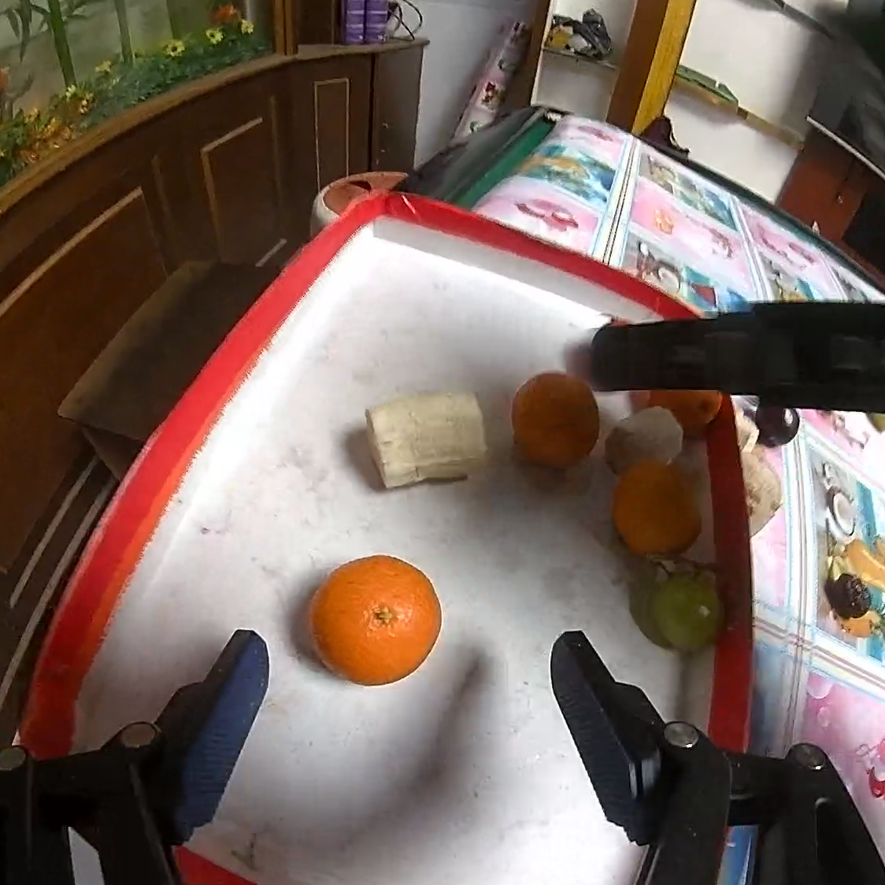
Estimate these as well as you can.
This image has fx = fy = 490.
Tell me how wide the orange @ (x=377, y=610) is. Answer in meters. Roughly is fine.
0.03 meters.
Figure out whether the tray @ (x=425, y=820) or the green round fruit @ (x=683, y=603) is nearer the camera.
The tray.
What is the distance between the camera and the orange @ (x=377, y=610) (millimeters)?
116 millimeters.
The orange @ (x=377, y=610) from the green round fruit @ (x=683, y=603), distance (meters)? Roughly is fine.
0.10 meters.
